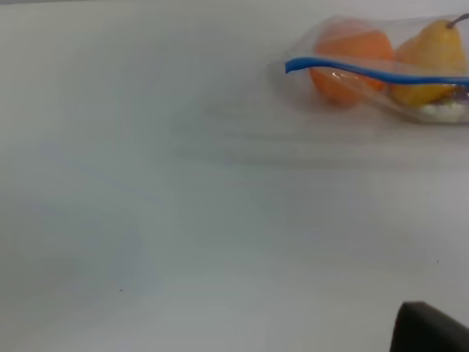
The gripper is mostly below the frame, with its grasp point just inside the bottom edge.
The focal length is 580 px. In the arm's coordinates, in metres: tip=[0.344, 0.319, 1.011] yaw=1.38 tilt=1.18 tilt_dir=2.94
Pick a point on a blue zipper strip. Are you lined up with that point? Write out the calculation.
Blue zipper strip: pixel (304, 62)
Where the gripper would land if lowered vertically: below the image
Error right in the image ≈ 0.104 m
Error up in the image ≈ 0.311 m
Image right, in the arm's axes = (cos(yaw), sin(yaw)) = (cos(1.38), sin(1.38)) = (0.190, 0.982)
Image up, in the arm's axes = (-sin(yaw), cos(yaw)) = (-0.982, 0.190)
Move = error right × image right + error up × image up = 0.104 × (0.190, 0.982) + 0.311 × (-0.982, 0.190) = (-0.286, 0.161) m
New position = tip + move = (0.344, 0.319) + (-0.286, 0.161) = (0.058, 0.480) m
Distance to move = √((-0.286)² + 0.161²) = 0.328 m
Lined up (within 0.02 m)? 0.328 ≥ 0.02, so no
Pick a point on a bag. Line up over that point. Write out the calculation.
Bag: pixel (406, 67)
Where the gripper would land if lowered vertically: below the image
Error right in the image ≈ 0.179 m
Error up in the image ≈ 0.308 m
Image right, in the arm's axes = (cos(yaw), sin(yaw)) = (cos(1.38), sin(1.38)) = (0.190, 0.982)
Image up, in the arm's axes = (-sin(yaw), cos(yaw)) = (-0.982, 0.190)
Move = error right × image right + error up × image up = 0.179 × (0.190, 0.982) + 0.308 × (-0.982, 0.190) = (-0.268, 0.234) m
New position = tip + move = (0.344, 0.319) + (-0.268, 0.234) = (0.076, 0.553) m
Distance to move = √((-0.268)² + 0.234²) = 0.356 m
Lined up before moving (within 0.02 m)? 0.356 ≥ 0.02, so no
